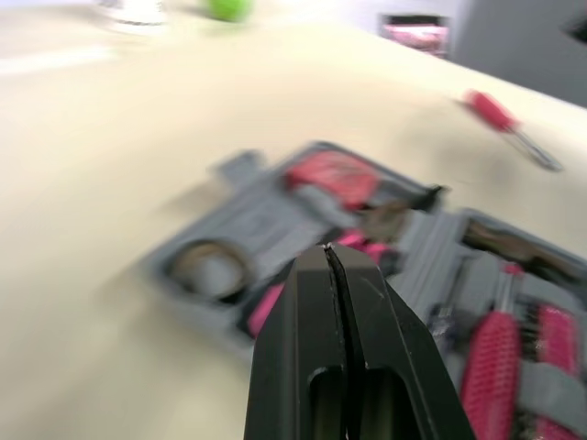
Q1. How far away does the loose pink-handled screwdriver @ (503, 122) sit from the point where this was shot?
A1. 17.0 inches

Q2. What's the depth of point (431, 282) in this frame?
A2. 8.1 inches

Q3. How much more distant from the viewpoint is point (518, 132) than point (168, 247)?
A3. 9.6 inches

